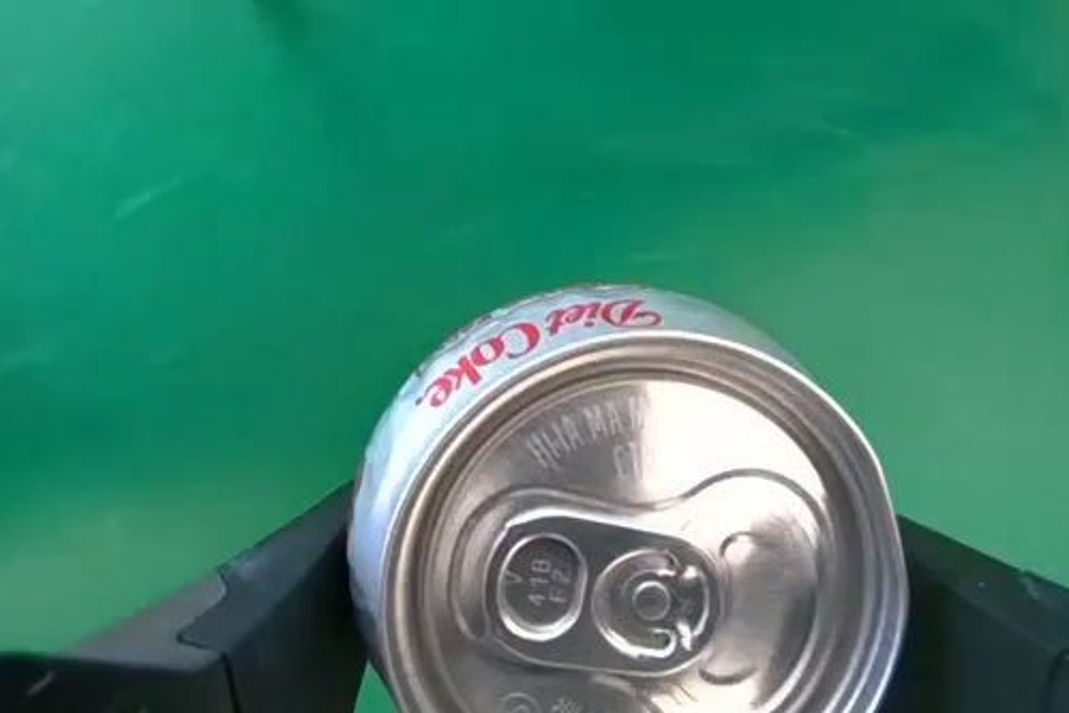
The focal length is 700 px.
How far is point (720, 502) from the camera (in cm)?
7.8
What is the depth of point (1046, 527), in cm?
23.8
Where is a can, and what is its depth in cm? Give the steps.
Location: (628, 577)
Edges: (350, 528), (896, 528)
Span in the image = 896 - 350 = 546 px
True span ≈ 6.3 cm
Distance from the camera = focal length × true span / span in the image = 700 × 6.3 / 546 = 8.1 cm
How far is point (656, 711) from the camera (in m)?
0.08
